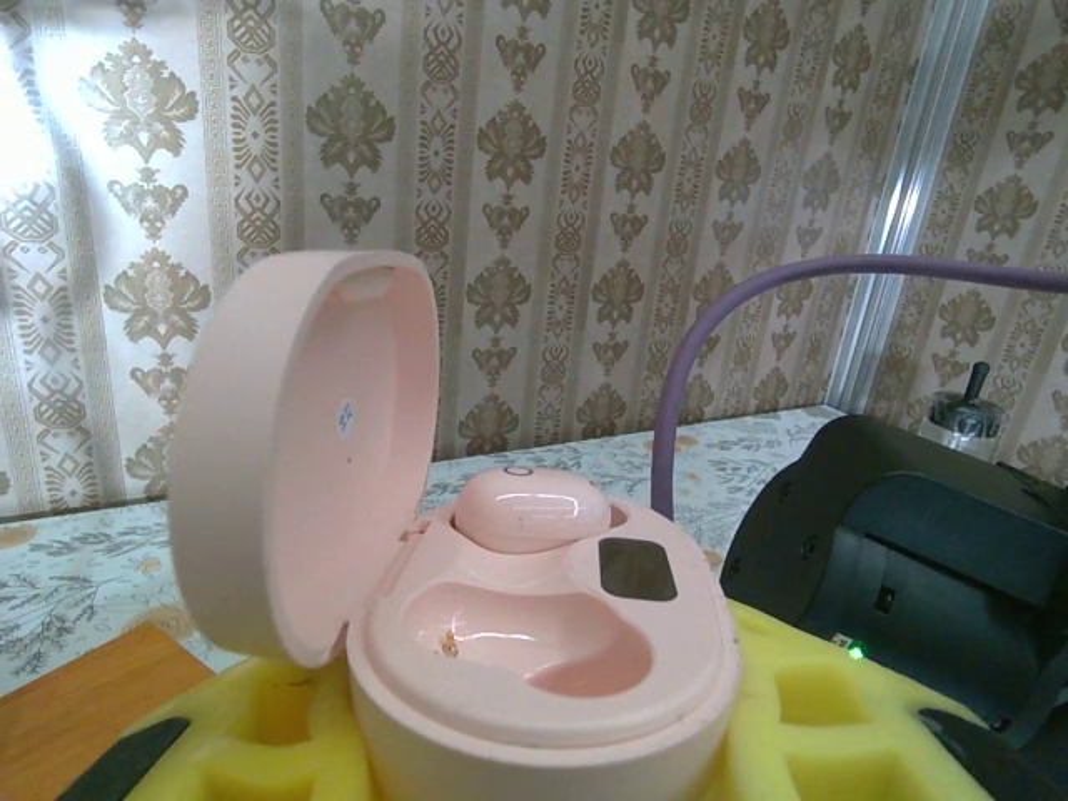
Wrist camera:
To reach the lid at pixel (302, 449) from the image centre, should the gripper move away from or towards the image's right edge? Answer in JSON.
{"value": "away from"}
Two claims: the lid is to the left of the seated earbud at pixel (513, 509), or the lid is to the right of the seated earbud at pixel (513, 509), from the camera's view. Which direction appears in the false claim: right or left? Answer in JSON.
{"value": "right"}
